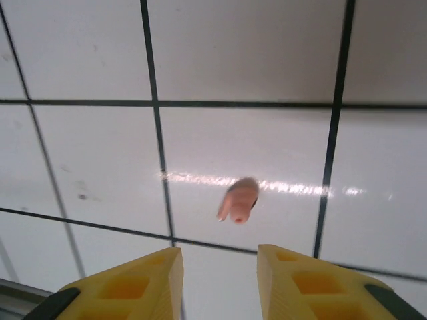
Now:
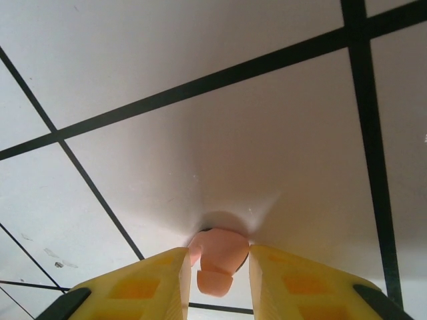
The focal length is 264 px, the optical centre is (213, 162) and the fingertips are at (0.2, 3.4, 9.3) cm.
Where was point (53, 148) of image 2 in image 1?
[146, 109]
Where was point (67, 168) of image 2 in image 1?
[147, 124]
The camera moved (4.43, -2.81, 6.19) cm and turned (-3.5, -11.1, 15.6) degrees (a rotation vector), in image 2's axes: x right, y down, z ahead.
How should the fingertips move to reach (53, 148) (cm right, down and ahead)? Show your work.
Same point in image 1: (146, 109)
Lens distortion: small
With the camera's turn undone = (146, 109) rotated by (3.5, 11.1, -15.6) degrees = (184, 107)
Disparity in x = 184 - 53 = 131 px
Pixels from centre = 184 - 213 = -29 px
Depth = (focal length × move right - pixels from centre × move ahead) / disparity = (264 × 4.43 - (-29) × 6.19) / 131 = (1169.52 - (-179.51)) / 131 = 1349.03 / 131 = 10.3 cm
Right of the camera = (x - centre x) × depth / focal length = (53 - 213) × 10.3 / 264 = -6.2 cm
Down from the camera = (y - centre y) × depth / focal length = (148 - 162) × 10.3 / 264 = -0.5 cm
Offset = (right, down, depth) - fingertips = (-6.2, -0.5, 10.3) - (0.2, 3.4, 9.3) = (-6.4, -3.9, 1.0) cm
Is that point where the fingertips would close? no
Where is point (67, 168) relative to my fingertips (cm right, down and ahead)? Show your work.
Same point in image 1: (147, 124)
Lens distortion: small
With the camera's turn undone = (147, 124) rotated by (3.5, 11.1, -15.6) degrees = (189, 121)
Disparity in x = 189 - 67 = 122 px
Pixels from centre = 189 - 213 = -24 px
Depth = (focal length × move right - pixels from centre × move ahead) / disparity = (264 × 4.43 - (-24) × 6.19) / 122 = (1169.52 - (-148.56)) / 122 = 1318.08 / 122 = 10.8 cm
Right of the camera = (x - centre x) × depth / focal length = (67 - 213) × 10.8 / 264 = -6.0 cm
Down from the camera = (y - centre y) × depth / focal length = (168 - 162) × 10.8 / 264 = 0.2 cm
Offset = (right, down, depth) - fingertips = (-6.0, 0.2, 10.8) - (0.2, 3.4, 9.3) = (-6.2, -3.2, 1.5) cm
Is that point where the fingertips would close? no
